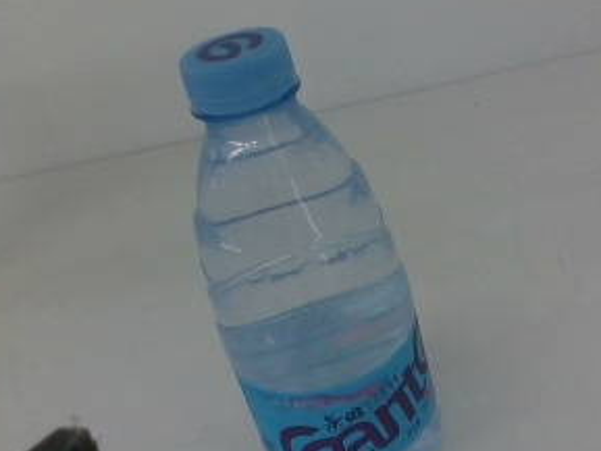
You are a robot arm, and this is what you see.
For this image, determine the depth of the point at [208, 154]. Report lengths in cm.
Roughly 27.5 cm from the viewpoint.
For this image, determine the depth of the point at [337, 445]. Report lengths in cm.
Roughly 30.3 cm from the viewpoint.
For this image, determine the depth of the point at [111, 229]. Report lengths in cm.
Roughly 56.6 cm from the viewpoint.
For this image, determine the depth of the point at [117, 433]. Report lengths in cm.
Roughly 39.3 cm from the viewpoint.
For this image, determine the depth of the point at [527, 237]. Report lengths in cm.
Roughly 44.8 cm from the viewpoint.
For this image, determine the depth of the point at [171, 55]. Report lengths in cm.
Roughly 62.8 cm from the viewpoint.
